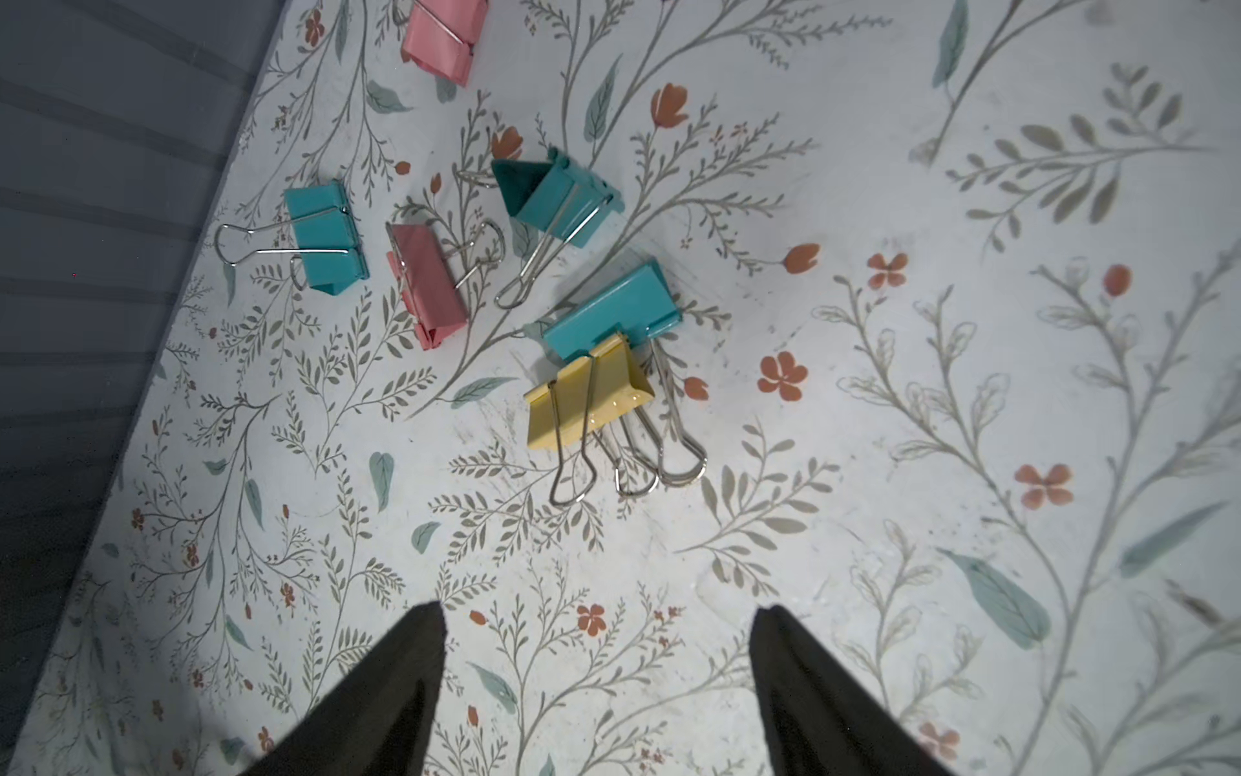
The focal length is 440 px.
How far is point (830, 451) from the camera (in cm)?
15.3
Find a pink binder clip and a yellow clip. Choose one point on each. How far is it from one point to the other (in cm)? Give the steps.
Pink binder clip: at (433, 33), depth ≈ 18.9 cm
Yellow clip: at (622, 386), depth ≈ 15.6 cm
Offset in the image plane ≈ 16.4 cm
Depth offset = 18.9 − 15.6 = 3.3 cm
Straight-line distance = √(offset in the image plane² + depth offset²) = √(16.4² + 3.3²) = 16.7 cm
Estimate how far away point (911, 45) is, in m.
0.138
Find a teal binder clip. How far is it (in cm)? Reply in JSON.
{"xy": [320, 219], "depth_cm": 22.6}
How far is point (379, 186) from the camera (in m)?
0.227
